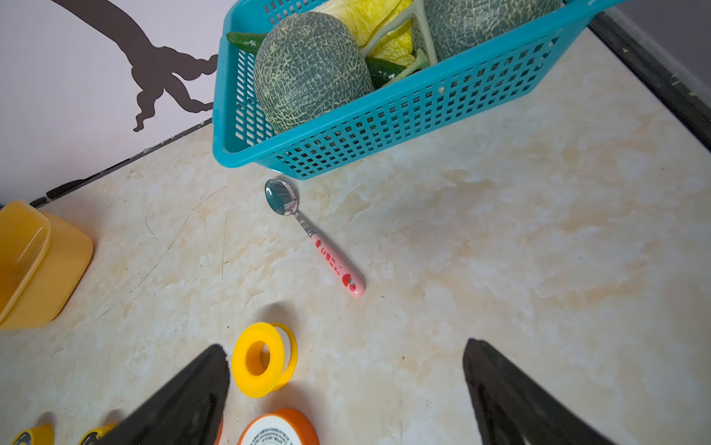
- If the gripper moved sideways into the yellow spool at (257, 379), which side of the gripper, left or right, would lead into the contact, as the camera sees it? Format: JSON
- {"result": "left"}
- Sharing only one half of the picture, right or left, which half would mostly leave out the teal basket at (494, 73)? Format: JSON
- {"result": "left"}
